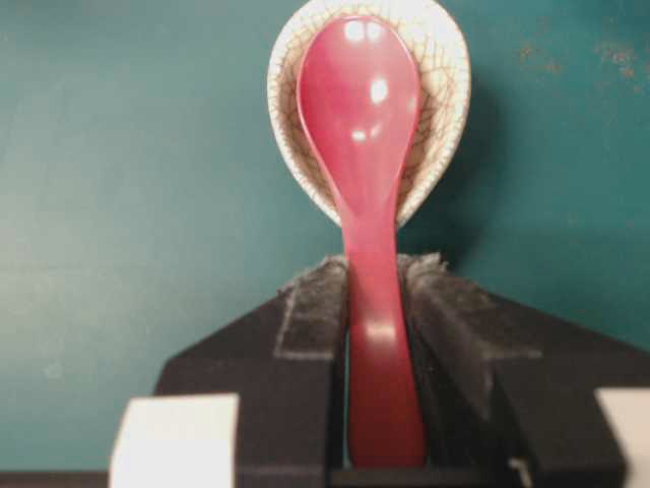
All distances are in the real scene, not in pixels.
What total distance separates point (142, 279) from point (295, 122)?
7.2 centimetres

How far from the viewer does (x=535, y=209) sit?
21.4cm

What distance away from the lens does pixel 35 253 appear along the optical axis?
225 millimetres

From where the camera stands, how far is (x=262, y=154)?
0.233m

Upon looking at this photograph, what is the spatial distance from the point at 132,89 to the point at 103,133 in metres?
0.021

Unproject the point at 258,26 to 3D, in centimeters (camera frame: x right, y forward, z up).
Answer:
(-2.4, 25.7, 8.8)

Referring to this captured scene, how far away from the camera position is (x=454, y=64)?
0.682 ft

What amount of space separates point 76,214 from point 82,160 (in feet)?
0.072

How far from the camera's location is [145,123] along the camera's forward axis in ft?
0.797

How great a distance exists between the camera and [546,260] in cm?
20.7

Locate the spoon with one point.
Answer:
(360, 102)

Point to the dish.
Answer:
[442,61]

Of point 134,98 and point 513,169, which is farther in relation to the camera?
point 134,98

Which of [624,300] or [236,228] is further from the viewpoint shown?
[236,228]

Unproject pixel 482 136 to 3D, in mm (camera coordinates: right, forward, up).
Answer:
(56, 227, 40)

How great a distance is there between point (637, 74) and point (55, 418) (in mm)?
225

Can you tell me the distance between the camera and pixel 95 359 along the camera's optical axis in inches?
8.17

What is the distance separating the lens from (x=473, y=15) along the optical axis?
0.814 feet

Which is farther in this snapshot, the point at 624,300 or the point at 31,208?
the point at 31,208
